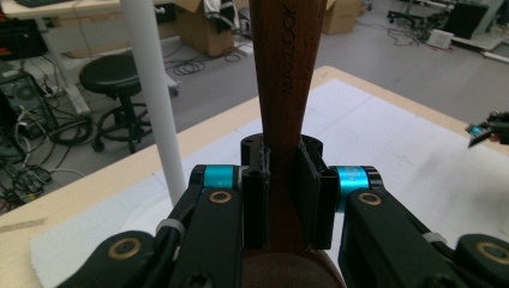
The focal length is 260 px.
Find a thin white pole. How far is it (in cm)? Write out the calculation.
Location: (153, 76)
Edge pixels: (146, 103), (169, 97)
Size in pixels = sqrt((169 - 146)**2 + (103 - 97)**2) = 24 px
Actual size ~ 1.8 cm
Depth = focal length * actual size / size in pixels = 260 * 1.8 / 24 = 19.5 cm
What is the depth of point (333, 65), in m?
2.388
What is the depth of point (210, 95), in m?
1.882
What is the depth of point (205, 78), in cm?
205.4
